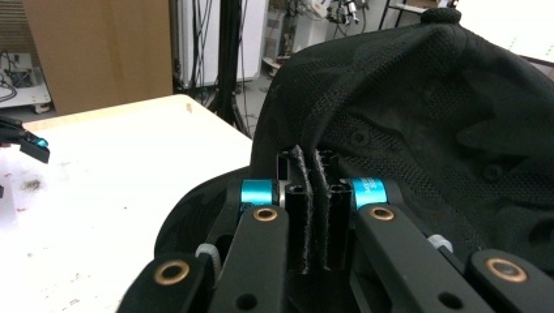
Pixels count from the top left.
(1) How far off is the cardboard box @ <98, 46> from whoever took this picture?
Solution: 5.7 feet
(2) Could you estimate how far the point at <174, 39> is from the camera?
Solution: 6.8 feet
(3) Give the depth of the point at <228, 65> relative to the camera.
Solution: 4.9 feet
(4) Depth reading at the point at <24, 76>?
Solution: 6.0 feet
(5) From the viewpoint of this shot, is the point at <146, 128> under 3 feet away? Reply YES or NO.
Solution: YES
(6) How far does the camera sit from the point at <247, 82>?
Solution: 9.0 feet
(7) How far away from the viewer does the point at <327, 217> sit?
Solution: 0.3 feet
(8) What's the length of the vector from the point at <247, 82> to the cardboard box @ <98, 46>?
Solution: 4.3 feet
